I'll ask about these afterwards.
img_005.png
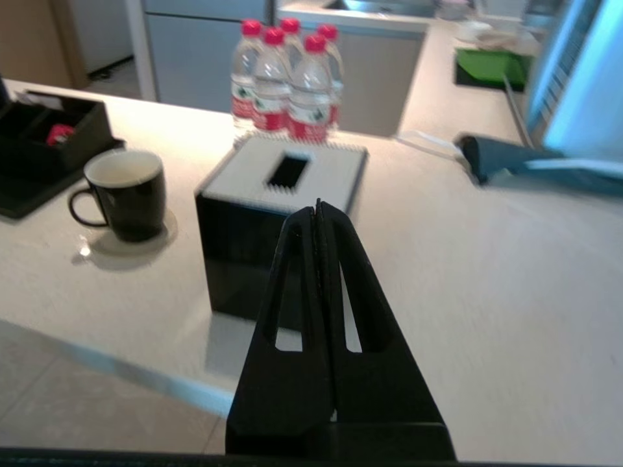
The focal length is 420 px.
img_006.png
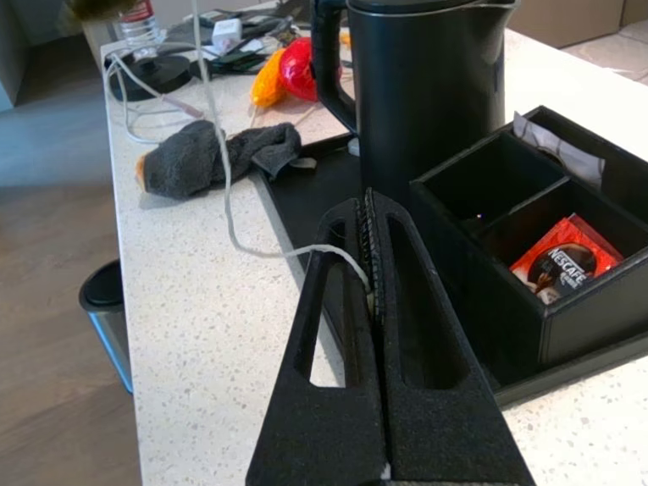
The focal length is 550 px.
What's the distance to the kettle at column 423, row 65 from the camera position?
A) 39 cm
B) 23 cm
A) 39 cm
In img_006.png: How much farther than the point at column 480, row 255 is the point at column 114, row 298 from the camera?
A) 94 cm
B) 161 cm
A) 94 cm
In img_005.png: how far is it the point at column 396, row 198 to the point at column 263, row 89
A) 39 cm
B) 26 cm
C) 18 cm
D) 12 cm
B) 26 cm
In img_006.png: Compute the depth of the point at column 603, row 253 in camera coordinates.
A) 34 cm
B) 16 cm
A) 34 cm
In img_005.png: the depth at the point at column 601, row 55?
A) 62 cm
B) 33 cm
A) 62 cm
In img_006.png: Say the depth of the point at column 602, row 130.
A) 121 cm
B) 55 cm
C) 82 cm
B) 55 cm
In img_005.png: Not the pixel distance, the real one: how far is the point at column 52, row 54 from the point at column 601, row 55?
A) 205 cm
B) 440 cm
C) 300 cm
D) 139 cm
C) 300 cm
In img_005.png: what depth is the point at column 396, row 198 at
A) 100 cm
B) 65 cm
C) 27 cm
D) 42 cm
B) 65 cm
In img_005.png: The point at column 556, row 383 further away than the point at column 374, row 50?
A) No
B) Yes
A) No
